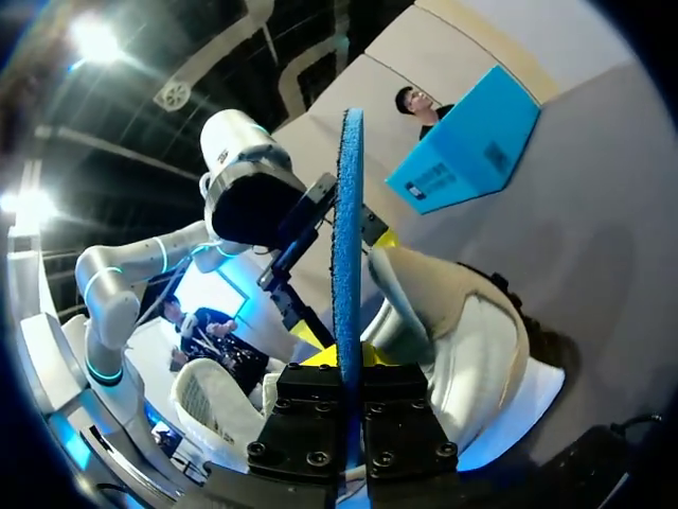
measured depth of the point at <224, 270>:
1.81 m.
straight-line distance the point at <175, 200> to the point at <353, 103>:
4.40 m.
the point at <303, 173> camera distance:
1.58 m.
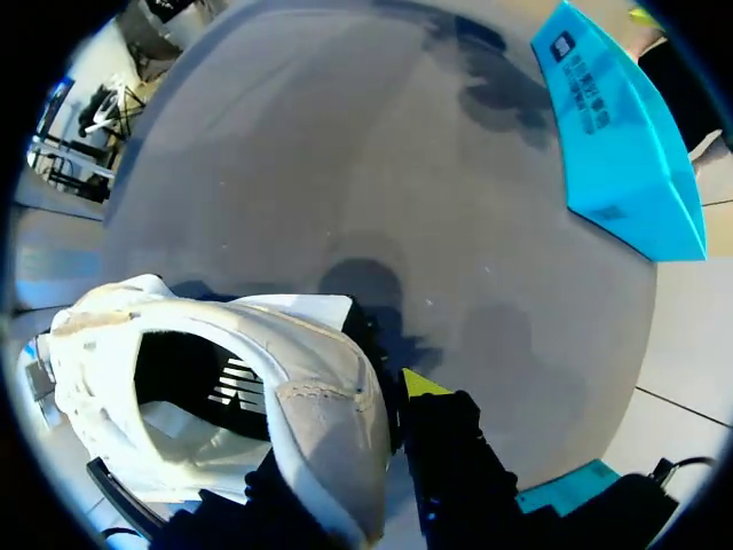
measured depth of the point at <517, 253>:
0.20 m.
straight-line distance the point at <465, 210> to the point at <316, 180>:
0.13 m.
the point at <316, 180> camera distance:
0.19 m.
